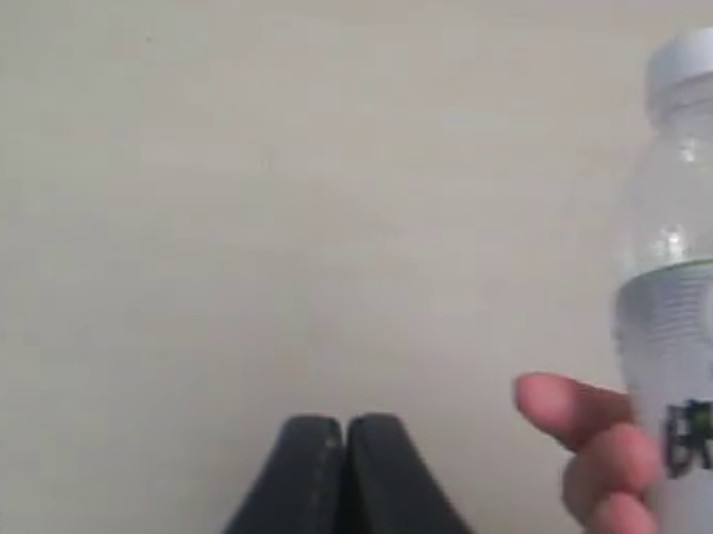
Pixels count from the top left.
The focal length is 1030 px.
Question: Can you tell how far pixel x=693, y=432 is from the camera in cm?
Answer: 22.8 cm

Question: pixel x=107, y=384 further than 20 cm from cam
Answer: Yes

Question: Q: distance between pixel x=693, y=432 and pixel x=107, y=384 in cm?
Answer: 32.7 cm

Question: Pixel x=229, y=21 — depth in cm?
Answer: 63.9 cm

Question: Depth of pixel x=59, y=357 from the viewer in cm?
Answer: 50.5 cm

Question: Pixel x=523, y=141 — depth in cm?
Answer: 55.6 cm

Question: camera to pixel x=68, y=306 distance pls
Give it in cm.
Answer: 52.2 cm

